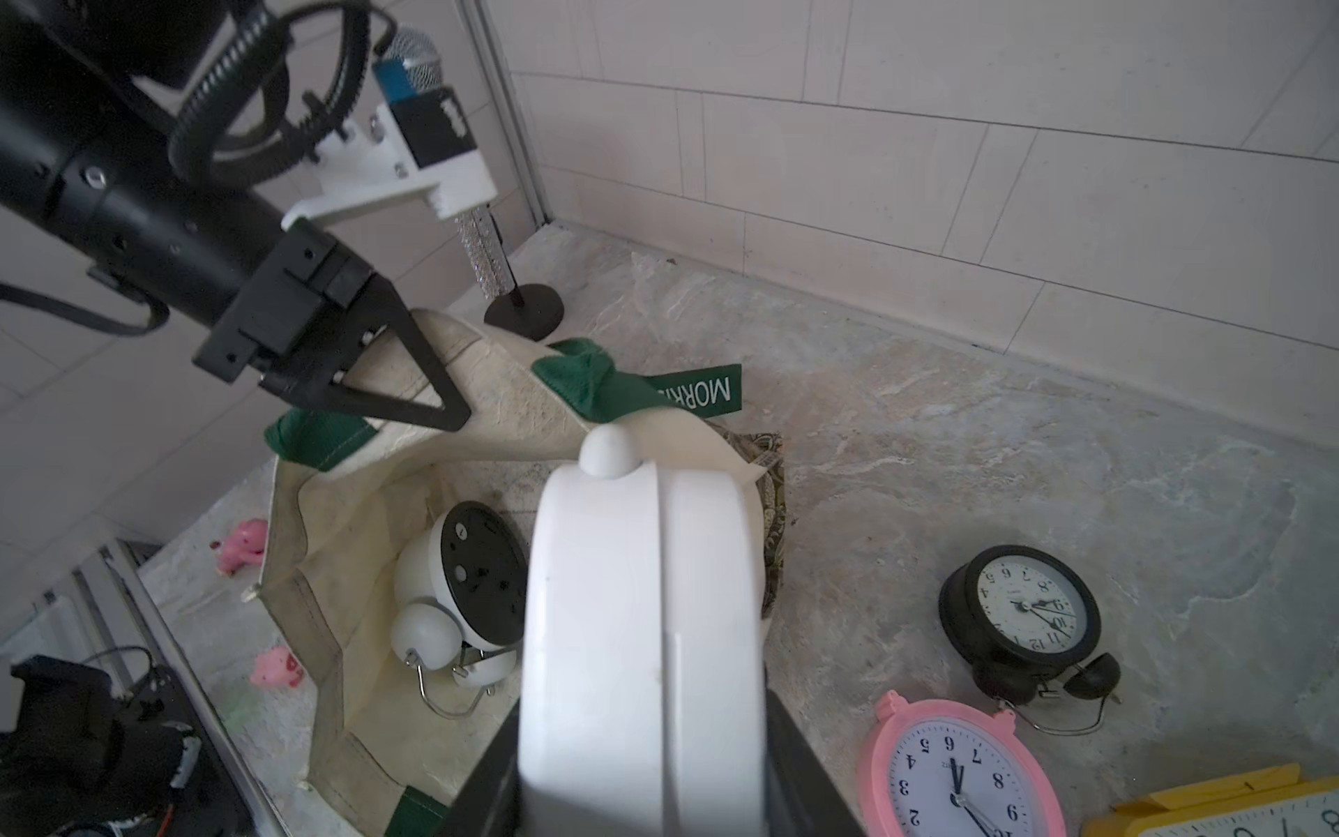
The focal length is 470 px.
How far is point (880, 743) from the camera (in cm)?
30.9
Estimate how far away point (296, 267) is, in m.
0.176
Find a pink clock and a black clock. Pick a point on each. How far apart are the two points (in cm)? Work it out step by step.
Pink clock: pixel (950, 777), depth ≈ 30.2 cm
Black clock: pixel (1020, 617), depth ≈ 32.8 cm
Difference in the image plane ≈ 10.9 cm
Depth difference = 32.8 − 30.2 = 2.6 cm
Straight-line distance = √(difference in the image plane² + depth difference²) = √(10.9² + 2.6²) = 11.2 cm
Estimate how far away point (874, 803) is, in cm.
29.6
